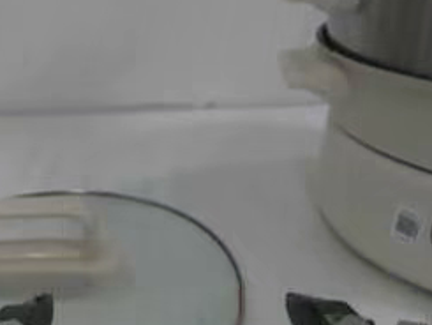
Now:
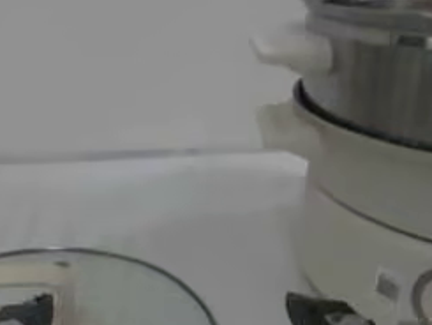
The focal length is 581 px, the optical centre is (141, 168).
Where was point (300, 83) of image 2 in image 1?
[324, 27]
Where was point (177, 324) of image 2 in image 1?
[198, 265]
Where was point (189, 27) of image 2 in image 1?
out of view
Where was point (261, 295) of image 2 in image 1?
[283, 237]
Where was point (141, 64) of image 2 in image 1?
[160, 16]
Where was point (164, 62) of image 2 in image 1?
[183, 14]
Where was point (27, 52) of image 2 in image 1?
[46, 1]
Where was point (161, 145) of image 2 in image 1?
[178, 99]
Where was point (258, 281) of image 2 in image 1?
[276, 225]
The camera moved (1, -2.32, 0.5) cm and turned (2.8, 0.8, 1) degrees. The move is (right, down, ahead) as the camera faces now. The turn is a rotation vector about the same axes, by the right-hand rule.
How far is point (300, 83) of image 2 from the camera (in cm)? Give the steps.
Match in image 1: (324, 27)
Lens distortion: small
Without the rotation = (324, 27) rotated by (-2.8, -0.8, -1) degrees = (311, 54)
Shift in y = 54 - 83 = -29 px
Pixels from centre = 54 - 168 = -114 px
Depth = (focal length × move down - pixels from centre × move ahead) / shift = (581 × (-2.32) - (-114) × 0.5) / (-29) = (-1347.92 - (-57)) / (-29) = -1290.92 / (-29) = 44.5 cm
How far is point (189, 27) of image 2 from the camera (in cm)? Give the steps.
Match in image 1: out of view, so can't triangulate
Depth ≈ 68.5 cm
